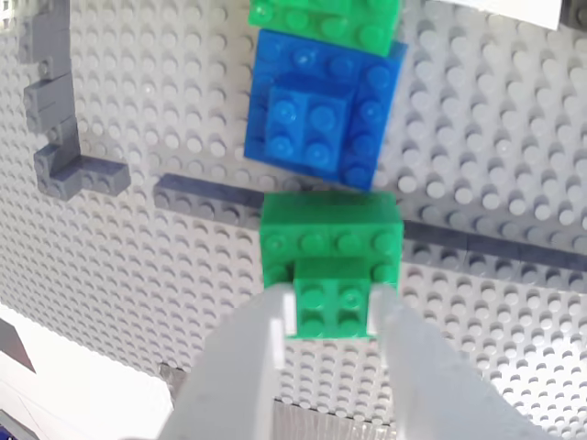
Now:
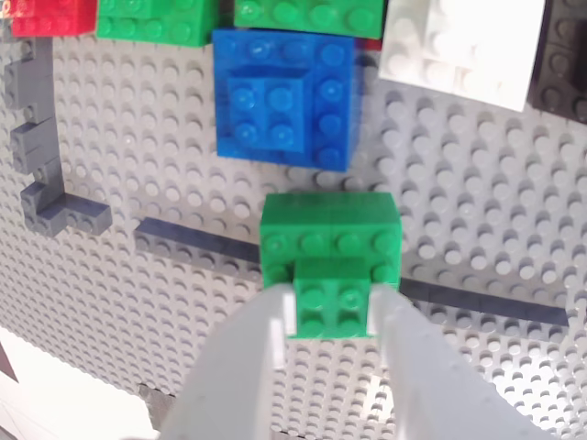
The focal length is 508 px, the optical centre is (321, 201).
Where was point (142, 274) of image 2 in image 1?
[162, 238]
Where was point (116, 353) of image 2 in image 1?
[135, 330]
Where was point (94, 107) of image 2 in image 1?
[112, 57]
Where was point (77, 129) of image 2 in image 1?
[94, 84]
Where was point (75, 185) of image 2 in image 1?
[92, 145]
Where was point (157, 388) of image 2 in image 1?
[179, 367]
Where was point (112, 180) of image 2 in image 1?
[130, 134]
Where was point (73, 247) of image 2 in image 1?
[90, 215]
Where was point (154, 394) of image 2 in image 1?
[176, 374]
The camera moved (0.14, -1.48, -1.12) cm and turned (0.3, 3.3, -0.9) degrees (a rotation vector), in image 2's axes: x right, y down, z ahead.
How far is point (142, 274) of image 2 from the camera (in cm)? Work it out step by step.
In image 1: (162, 238)
Lens distortion: too large to triangulate
Estimated depth ≈ 18.1 cm
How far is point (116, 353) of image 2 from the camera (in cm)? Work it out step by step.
In image 1: (135, 330)
Lens distortion: too large to triangulate
Estimated depth ≈ 21.5 cm
